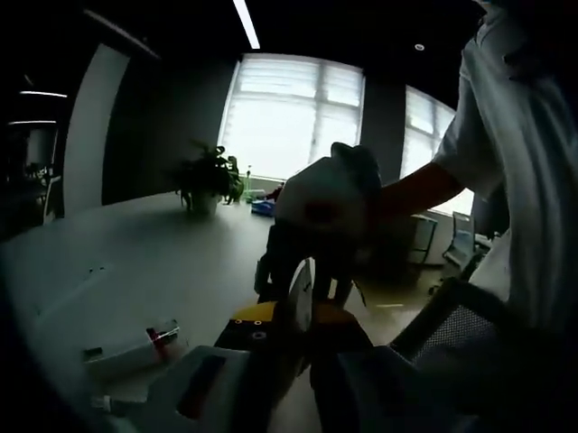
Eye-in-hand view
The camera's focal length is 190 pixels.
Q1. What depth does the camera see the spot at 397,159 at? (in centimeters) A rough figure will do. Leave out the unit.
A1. 223

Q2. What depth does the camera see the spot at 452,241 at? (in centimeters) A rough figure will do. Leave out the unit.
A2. 164

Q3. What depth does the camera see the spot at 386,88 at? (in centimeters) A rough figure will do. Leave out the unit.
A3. 204

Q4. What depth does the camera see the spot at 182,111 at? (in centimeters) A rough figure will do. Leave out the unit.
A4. 186

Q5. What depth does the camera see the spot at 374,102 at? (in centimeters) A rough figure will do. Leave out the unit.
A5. 209

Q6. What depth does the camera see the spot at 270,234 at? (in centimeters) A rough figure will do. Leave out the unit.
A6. 18

